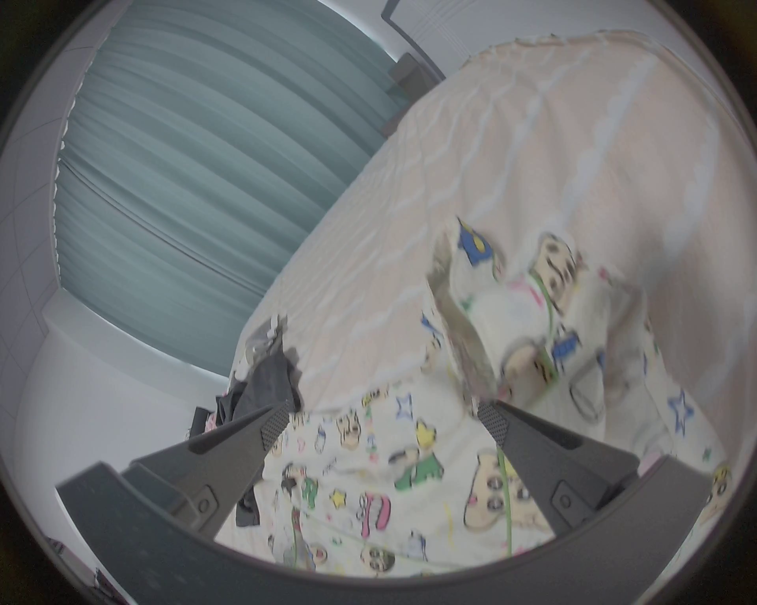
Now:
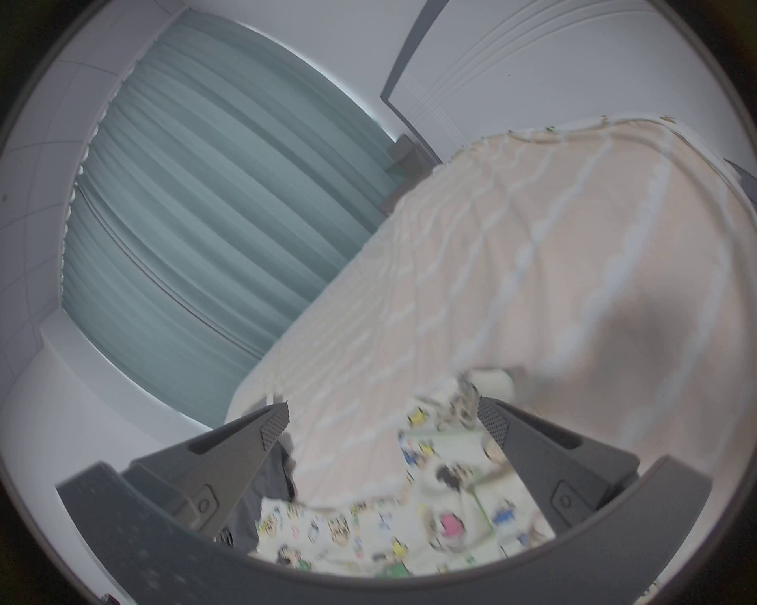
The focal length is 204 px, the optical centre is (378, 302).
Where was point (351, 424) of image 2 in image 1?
[359, 313]
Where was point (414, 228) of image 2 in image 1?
[420, 123]
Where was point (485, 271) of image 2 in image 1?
[498, 130]
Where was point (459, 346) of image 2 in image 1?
[474, 205]
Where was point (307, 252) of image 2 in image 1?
[305, 181]
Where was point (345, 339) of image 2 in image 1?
[349, 246]
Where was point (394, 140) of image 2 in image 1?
[396, 60]
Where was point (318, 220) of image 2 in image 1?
[316, 146]
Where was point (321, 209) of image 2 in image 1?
[318, 135]
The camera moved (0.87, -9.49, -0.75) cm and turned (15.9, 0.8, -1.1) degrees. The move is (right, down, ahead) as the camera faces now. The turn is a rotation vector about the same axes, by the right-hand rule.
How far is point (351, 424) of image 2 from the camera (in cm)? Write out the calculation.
Same point in image 1: (359, 313)
Lens distortion: too large to triangulate
Estimated depth ≈ 29.3 cm
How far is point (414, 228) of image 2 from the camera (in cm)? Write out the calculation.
Same point in image 1: (420, 123)
Lens distortion: too large to triangulate
Estimated depth ≈ 40.6 cm
